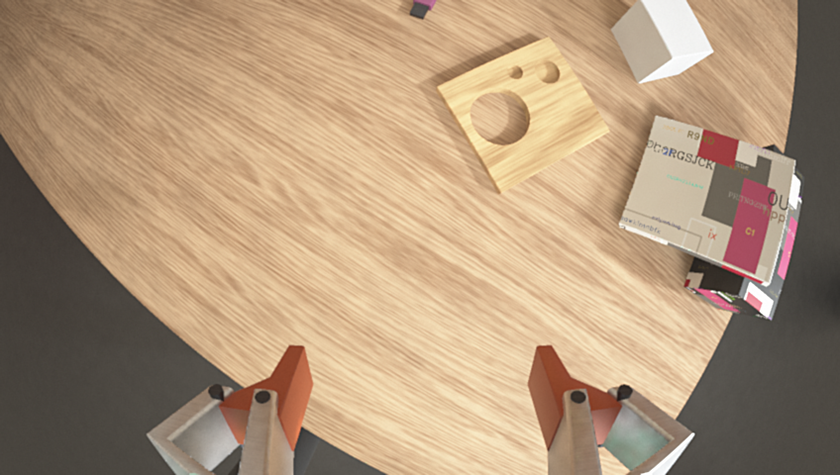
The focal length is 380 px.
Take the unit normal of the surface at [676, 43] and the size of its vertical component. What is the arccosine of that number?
Approx. 0°

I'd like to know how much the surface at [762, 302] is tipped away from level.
Approx. 0°

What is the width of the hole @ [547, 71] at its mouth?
Approx. 0.021 m

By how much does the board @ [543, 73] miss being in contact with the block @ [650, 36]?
Approx. 0.060 m

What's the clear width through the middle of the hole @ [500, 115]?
Approx. 0.045 m

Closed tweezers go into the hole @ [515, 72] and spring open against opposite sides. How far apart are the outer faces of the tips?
Approx. 0.012 m

